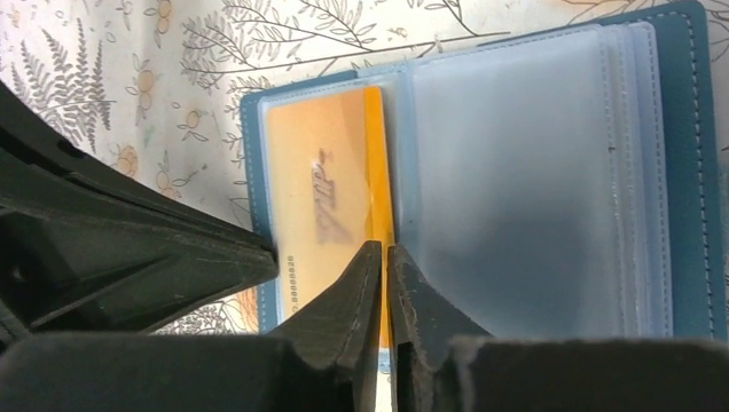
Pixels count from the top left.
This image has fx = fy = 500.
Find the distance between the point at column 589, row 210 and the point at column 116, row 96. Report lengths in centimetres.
24.1 centimetres
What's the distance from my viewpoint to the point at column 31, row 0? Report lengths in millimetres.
317 millimetres
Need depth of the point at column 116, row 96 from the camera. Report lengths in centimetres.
26.4 centimetres
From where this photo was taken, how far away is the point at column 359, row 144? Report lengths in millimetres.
165 millimetres
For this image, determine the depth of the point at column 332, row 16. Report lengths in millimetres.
180 millimetres
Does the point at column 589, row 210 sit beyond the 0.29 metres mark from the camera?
No
